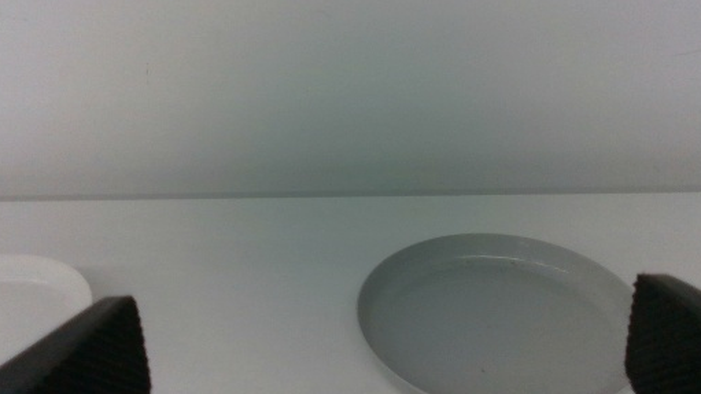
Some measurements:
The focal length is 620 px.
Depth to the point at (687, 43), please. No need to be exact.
I'd say 24 in.
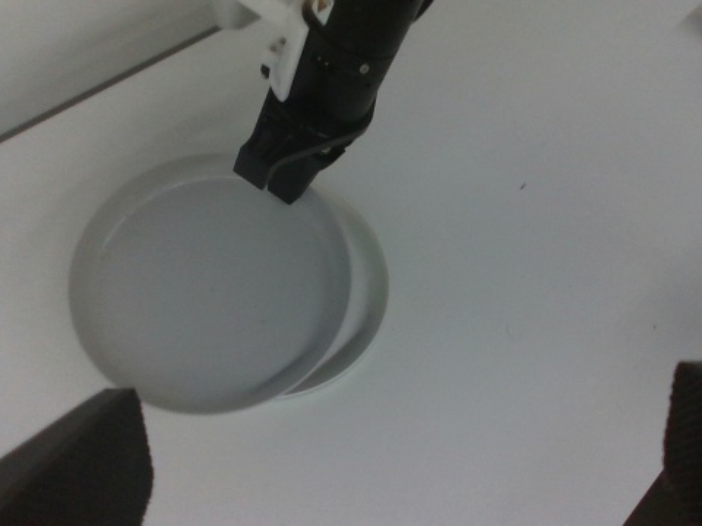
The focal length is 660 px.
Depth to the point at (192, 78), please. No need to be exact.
I'd say 24 in.
